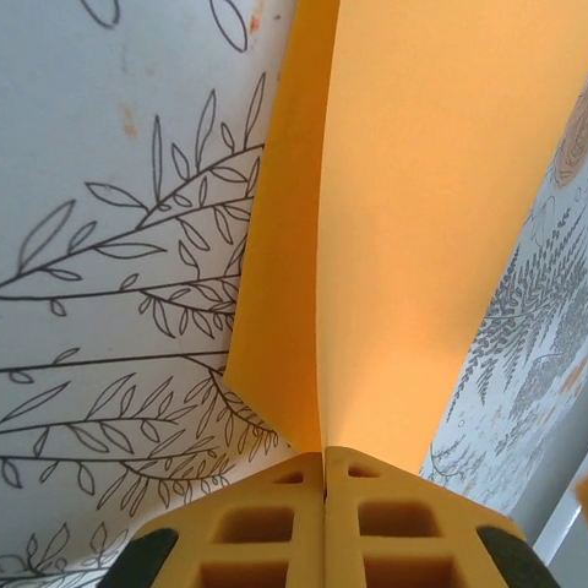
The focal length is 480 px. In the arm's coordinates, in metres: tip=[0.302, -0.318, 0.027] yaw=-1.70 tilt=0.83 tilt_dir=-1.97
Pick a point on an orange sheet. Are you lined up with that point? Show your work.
Orange sheet: pixel (452, 94)
Going straight down, the gripper lands at: (291, 445)
Error right in the picture ≈ 0.050 m
Error up in the picture ≈ 0.059 m
Picture right, in the arm's axes = (cos(yaw), sin(yaw)) = (cos(-1.70), sin(-1.70)) = (-0.129, -0.992)
Picture up, in the arm's axes = (-sin(yaw), cos(yaw)) = (0.992, -0.129)
Move = error right × picture right + error up × picture up = 0.050 × (-0.129, -0.992) + 0.059 × (0.992, -0.129) = (0.052, -0.057) m
Goal = tip + move = (0.302, -0.318) + (0.052, -0.057) = (0.354, -0.375) m
Distance to move = √(0.052² + (-0.057)²) = 0.077 m
Lined up (within 0.02 m)? 0.077 ≥ 0.02, so no
